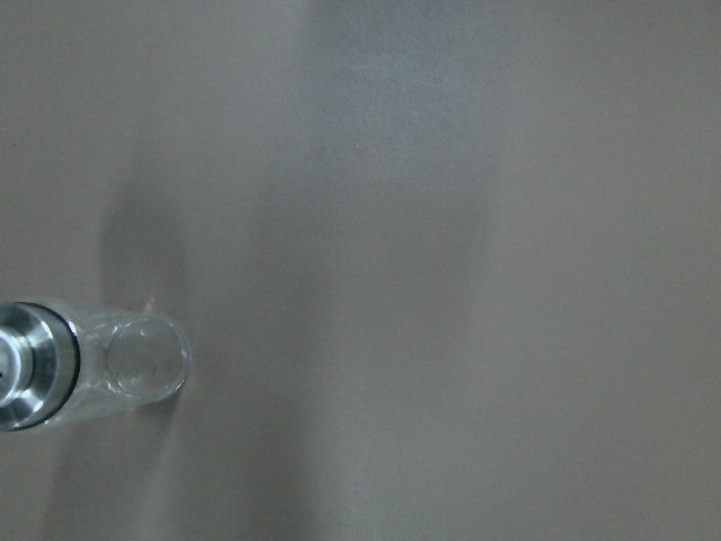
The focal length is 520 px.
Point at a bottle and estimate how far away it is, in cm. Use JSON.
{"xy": [76, 363], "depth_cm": 21.9}
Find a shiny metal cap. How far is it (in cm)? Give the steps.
Location: (38, 344)
Edges: (39, 306), (39, 423)
Size in pixels = 423 - 306 = 117 px
True size ≈ 4.8 cm
Distance = focal length * true size / size in pixels = 520 * 4.8 / 117 = 21.3 cm
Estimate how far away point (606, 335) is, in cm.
38.4
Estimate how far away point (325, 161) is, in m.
0.387
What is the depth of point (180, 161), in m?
0.383
